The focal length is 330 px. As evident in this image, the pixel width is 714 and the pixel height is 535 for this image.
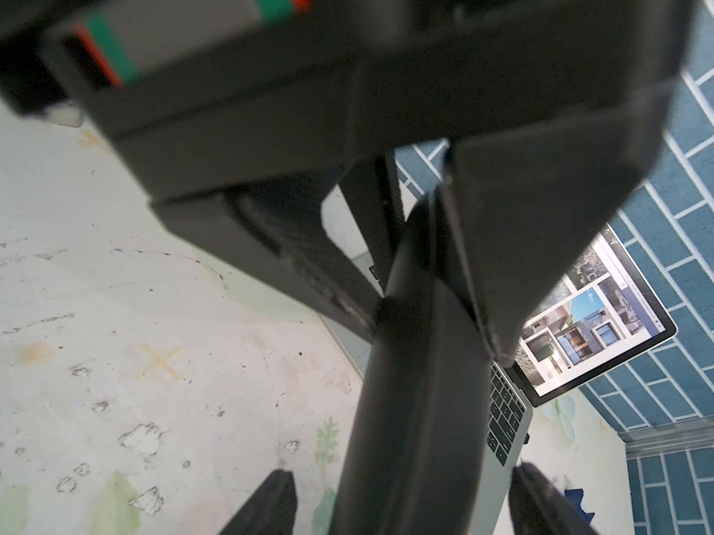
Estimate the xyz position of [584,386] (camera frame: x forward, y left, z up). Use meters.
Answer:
(0.594, -0.442, -0.216)

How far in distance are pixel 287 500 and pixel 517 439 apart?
1.435ft

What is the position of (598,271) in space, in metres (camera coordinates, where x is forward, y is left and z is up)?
(0.419, -0.327, -0.005)

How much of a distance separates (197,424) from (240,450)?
0.119ft

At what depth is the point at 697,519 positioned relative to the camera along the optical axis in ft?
1.485

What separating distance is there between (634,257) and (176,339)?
58.2cm

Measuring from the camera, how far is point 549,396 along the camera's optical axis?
46.5cm

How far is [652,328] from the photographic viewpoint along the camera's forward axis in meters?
0.397

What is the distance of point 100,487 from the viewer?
0.211m

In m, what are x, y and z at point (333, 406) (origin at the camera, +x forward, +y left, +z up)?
(0.304, 0.020, -0.119)

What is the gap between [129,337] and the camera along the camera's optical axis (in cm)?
25.7

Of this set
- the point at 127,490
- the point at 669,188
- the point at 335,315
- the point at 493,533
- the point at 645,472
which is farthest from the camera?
the point at 645,472

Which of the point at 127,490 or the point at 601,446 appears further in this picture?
the point at 601,446

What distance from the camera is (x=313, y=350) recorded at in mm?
323

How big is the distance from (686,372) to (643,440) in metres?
0.169

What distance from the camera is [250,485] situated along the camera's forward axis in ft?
0.814

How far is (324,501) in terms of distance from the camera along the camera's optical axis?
0.265 metres

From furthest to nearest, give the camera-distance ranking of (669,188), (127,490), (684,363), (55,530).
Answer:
1. (684,363)
2. (669,188)
3. (127,490)
4. (55,530)

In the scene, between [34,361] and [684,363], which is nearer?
[34,361]

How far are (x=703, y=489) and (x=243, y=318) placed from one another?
0.754m

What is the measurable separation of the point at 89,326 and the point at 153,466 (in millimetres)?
99

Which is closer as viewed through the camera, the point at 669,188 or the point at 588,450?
the point at 669,188

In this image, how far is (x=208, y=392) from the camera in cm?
26.3
